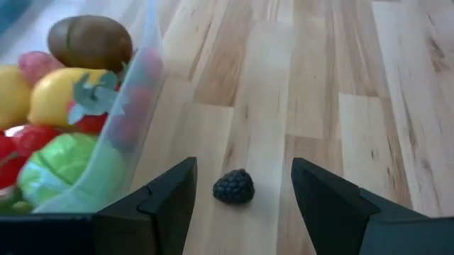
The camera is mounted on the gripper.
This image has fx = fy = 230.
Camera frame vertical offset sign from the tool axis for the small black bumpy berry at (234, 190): down
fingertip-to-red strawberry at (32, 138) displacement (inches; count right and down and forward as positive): (-5, 0, 2)
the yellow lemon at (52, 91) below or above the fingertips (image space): above
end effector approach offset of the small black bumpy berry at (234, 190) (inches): 1
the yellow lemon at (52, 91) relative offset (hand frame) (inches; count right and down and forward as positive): (-5, -1, 2)
